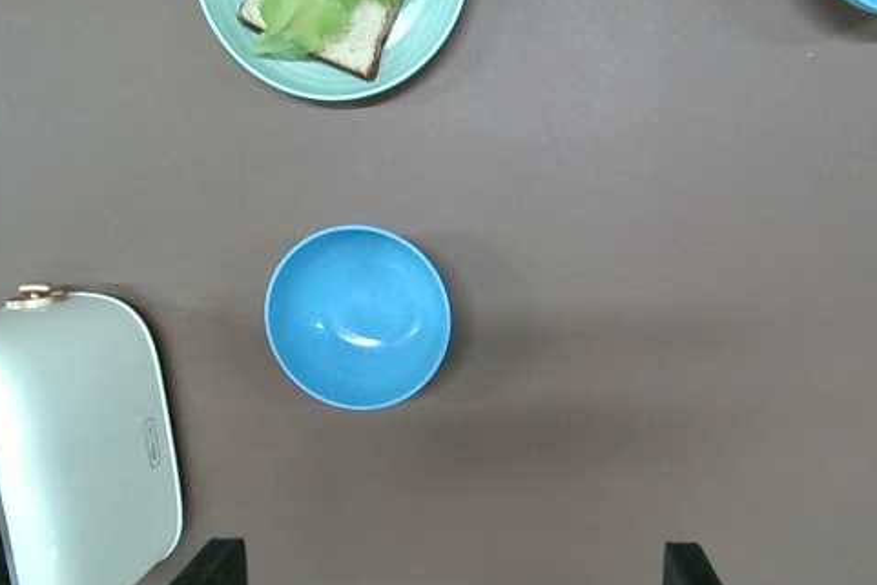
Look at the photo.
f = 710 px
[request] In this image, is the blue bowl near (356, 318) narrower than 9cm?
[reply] no
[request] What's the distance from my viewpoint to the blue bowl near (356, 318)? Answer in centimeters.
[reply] Roughly 54.8cm.
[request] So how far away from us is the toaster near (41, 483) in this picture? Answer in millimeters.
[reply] It's roughly 421mm from the lens.
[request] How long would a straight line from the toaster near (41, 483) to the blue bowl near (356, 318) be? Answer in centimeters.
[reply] About 22.8cm apart.
